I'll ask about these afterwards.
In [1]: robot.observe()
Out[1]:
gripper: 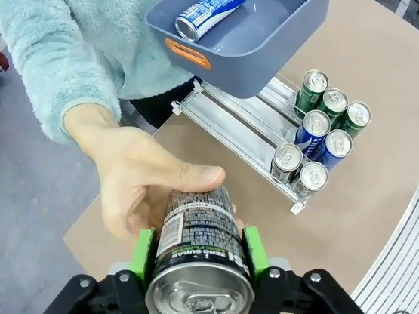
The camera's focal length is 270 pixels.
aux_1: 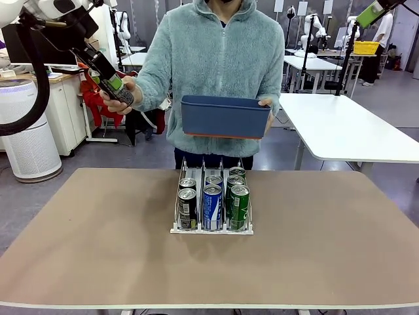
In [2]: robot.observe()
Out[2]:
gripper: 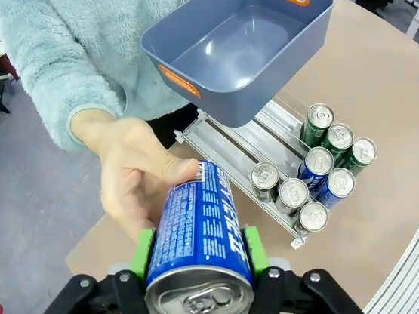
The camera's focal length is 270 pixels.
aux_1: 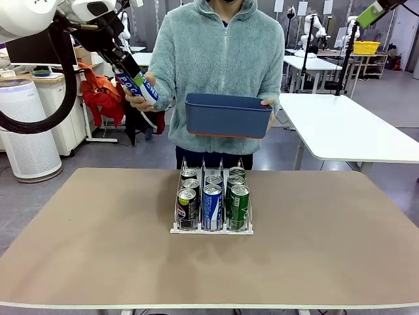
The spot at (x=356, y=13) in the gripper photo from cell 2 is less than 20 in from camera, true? No.
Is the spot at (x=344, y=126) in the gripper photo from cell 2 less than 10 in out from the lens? No.
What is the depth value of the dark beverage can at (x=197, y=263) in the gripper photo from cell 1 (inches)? Around 4.0 in.
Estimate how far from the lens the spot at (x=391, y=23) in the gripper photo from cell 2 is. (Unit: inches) It's roughly 67.5 in from the lens.
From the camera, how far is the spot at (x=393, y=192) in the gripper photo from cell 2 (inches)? Somewhere near 20.9 in.
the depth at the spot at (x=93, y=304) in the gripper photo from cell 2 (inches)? It's roughly 3.4 in from the lens.
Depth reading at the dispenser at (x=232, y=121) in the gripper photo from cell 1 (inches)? It's about 24.9 in away.
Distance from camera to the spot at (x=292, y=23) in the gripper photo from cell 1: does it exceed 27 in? No.
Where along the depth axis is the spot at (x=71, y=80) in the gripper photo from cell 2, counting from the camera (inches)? 12.5 in or so.
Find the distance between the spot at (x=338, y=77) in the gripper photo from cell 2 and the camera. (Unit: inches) Approximately 25.5 in.
